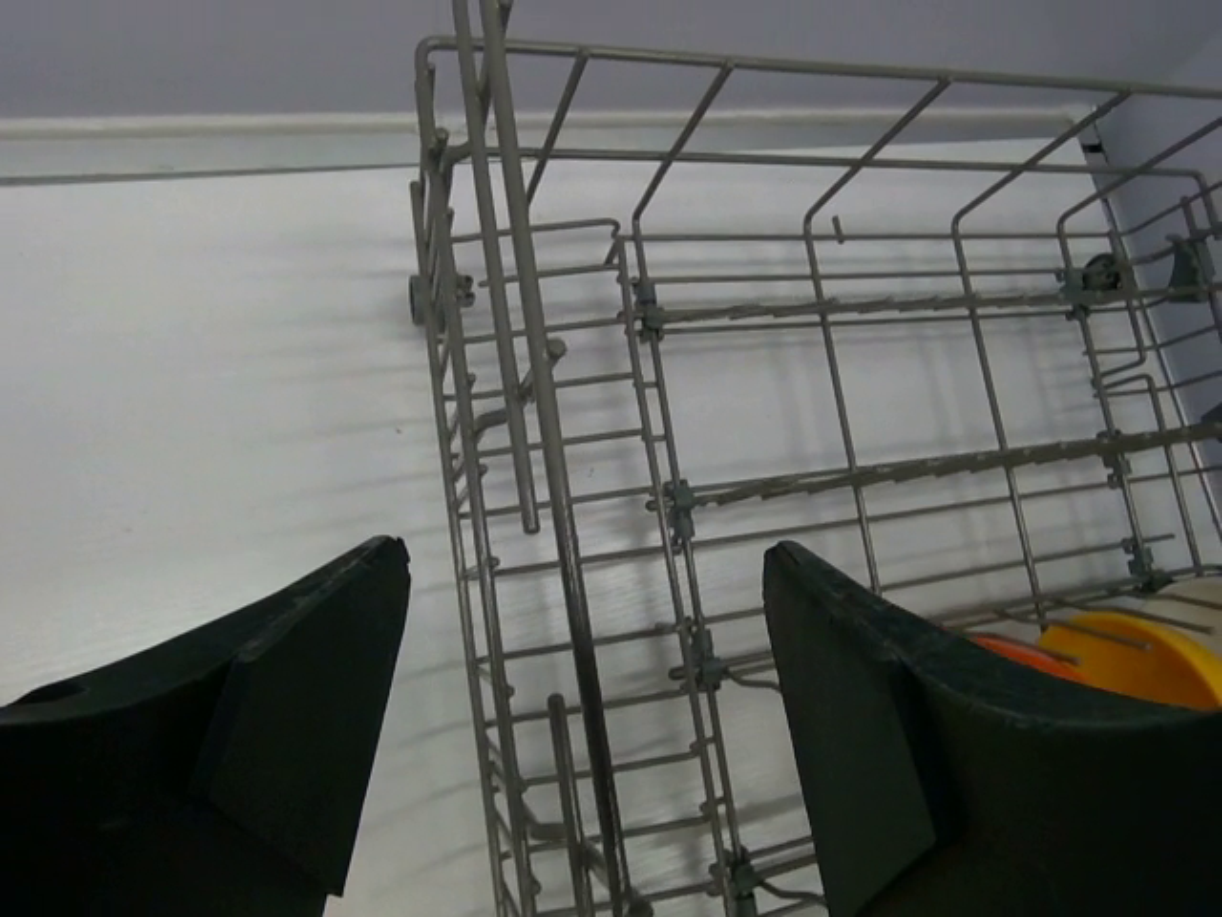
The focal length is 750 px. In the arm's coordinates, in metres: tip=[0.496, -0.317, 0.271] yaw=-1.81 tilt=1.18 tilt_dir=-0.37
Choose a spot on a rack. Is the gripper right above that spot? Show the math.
Rack: at (884, 348)
Going straight down, the gripper lands at: (576, 557)
Offset right in the image ~ 0.247 m
Offset up in the image ~ 0.170 m
Image right, in the arm's axes = (cos(yaw), sin(yaw)) = (cos(-1.81), sin(-1.81)) = (-0.237, -0.972)
Image up, in the arm's axes = (-sin(yaw), cos(yaw)) = (0.972, -0.237)
Move = offset right * image right + offset up * image up = 0.247 * (-0.237, -0.972) + 0.170 * (0.972, -0.237) = (0.107, -0.280) m
Goal = tip + move = (0.496, -0.317) + (0.107, -0.280) = (0.603, -0.597) m
Distance to move = sqrt(0.107**2 + (-0.280)**2) = 0.300 m
Lined up (within 0.02 m)? 0.300 >= 0.02, so no
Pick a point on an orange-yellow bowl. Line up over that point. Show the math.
Orange-yellow bowl: at (1169, 669)
Going straight down, the gripper lands at: (576, 557)
Offset right in the image ~ 0.315 m
Offset up in the image ~ -0.025 m
Image right, in the arm's axes = (cos(yaw), sin(yaw)) = (cos(-1.81), sin(-1.81)) = (-0.237, -0.972)
Image up, in the arm's axes = (-sin(yaw), cos(yaw)) = (0.972, -0.237)
Move = offset right * image right + offset up * image up = 0.315 * (-0.237, -0.972) + (-0.025) * (0.972, -0.237) = (-0.099, -0.300) m
Goal = tip + move = (0.496, -0.317) + (-0.099, -0.300) = (0.397, -0.617) m
Distance to move = sqrt((-0.099)**2 + (-0.300)**2) = 0.316 m
Lined up already (within 0.02 m)? 0.316 >= 0.02, so no
